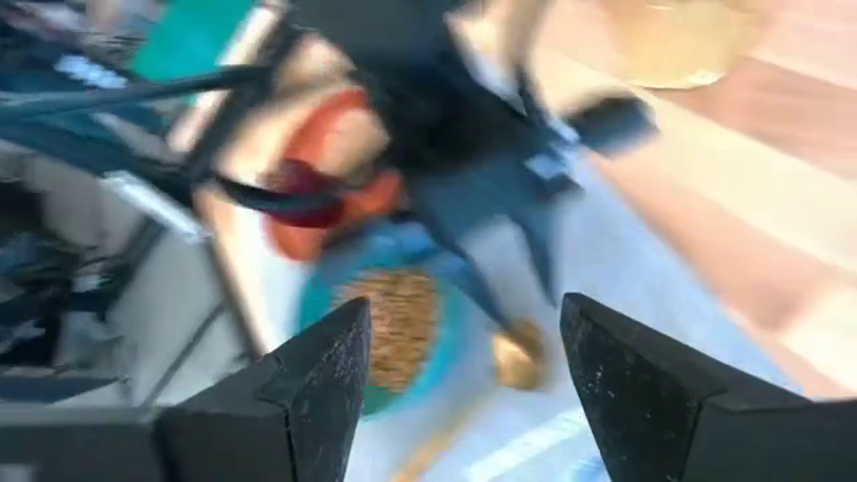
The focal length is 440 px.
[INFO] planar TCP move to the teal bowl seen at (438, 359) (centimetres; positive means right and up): [-0.1, -14.2]
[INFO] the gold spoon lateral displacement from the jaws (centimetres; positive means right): 5.2
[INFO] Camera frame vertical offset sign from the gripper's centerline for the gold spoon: down
